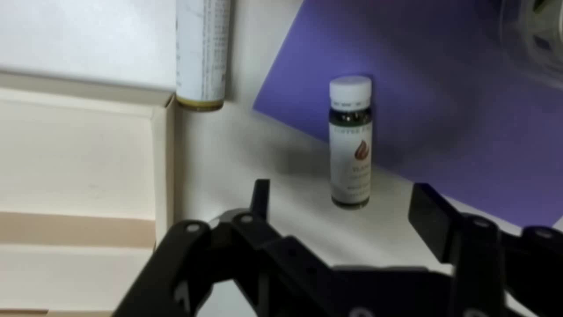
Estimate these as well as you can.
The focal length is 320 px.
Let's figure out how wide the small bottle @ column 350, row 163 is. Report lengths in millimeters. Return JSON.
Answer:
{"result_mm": 25}
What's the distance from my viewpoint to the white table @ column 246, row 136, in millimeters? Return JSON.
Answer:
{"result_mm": 195}
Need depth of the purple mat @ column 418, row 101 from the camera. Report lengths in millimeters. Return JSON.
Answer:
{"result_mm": 194}
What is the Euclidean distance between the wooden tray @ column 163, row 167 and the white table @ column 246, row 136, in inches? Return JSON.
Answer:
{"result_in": 2.0}
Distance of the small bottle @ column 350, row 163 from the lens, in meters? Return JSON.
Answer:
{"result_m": 0.192}
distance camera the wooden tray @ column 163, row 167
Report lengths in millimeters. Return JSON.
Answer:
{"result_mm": 177}
